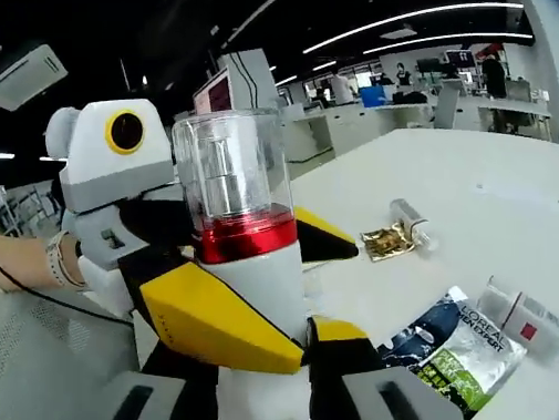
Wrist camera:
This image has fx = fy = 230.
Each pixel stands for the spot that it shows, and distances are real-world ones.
<question>how far apart point [194, 151] and point [409, 93]</question>
<answer>262.3 centimetres</answer>
<question>Give the 3D distance separating point [254, 241] and point [303, 383].</question>
<answer>16.2 centimetres</answer>
<question>Of point [409, 93] and point [254, 241], which has the smaller depth?</question>
<answer>point [254, 241]</answer>
<question>How far do you reckon point [290, 321] is from point [395, 120]?</question>
<answer>275.8 centimetres</answer>
<question>What is the depth value of point [194, 151]?</question>
<answer>7.4 centimetres</answer>
